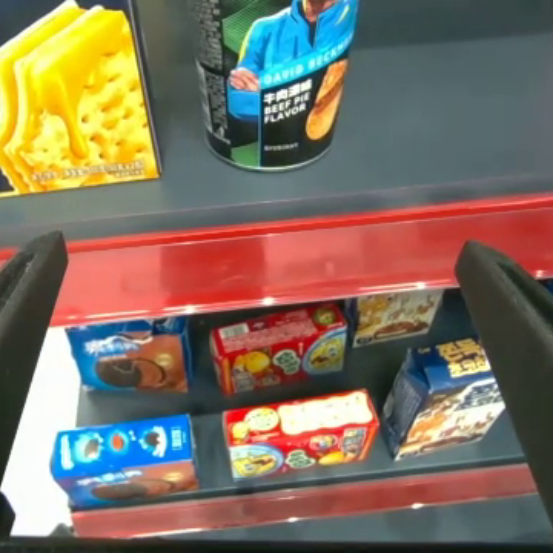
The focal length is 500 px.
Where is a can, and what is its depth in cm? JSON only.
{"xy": [274, 48], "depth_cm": 22.1}
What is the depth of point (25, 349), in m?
0.102
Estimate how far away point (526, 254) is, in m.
0.260
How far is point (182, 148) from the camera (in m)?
0.288
